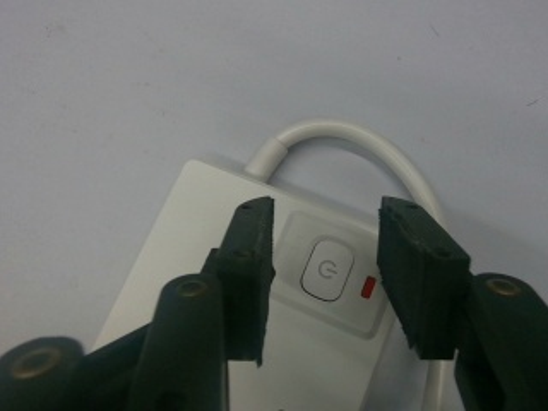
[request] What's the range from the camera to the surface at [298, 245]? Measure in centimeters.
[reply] approx. 12cm
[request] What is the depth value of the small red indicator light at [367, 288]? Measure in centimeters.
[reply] approx. 11cm
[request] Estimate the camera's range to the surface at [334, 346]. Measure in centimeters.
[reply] approx. 11cm
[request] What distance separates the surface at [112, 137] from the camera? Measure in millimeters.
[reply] approx. 168mm
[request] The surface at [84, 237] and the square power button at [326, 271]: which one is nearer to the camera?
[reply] the square power button at [326, 271]
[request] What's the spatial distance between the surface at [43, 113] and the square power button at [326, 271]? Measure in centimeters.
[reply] approx. 15cm
